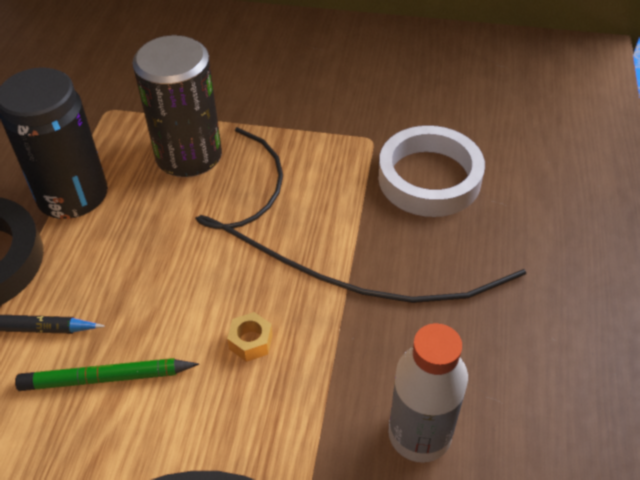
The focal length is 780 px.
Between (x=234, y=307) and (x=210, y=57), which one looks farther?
(x=210, y=57)

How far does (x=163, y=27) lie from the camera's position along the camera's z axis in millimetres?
915

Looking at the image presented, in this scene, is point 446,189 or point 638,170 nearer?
point 446,189

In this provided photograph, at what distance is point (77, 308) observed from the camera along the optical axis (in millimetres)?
654

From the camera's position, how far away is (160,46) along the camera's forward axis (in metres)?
0.686

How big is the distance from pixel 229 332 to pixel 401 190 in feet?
0.688

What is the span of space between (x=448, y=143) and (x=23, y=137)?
38.9 cm

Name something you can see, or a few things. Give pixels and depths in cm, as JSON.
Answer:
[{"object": "bottle", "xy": [428, 394], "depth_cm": 49.7}]

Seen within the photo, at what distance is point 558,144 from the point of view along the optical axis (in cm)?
78.1

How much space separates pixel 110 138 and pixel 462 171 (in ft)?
1.166

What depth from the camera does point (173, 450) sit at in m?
0.572

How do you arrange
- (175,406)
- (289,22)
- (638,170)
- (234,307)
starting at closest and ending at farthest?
1. (175,406)
2. (234,307)
3. (638,170)
4. (289,22)

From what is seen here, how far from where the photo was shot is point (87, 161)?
682 mm

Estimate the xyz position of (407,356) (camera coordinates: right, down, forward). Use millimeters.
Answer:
(57, 76, 509)

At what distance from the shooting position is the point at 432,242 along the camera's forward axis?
700 mm

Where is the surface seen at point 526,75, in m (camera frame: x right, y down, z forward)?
(0.227, -0.181, 0.852)

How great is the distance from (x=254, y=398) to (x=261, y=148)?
27.9 centimetres

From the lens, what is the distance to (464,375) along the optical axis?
508mm
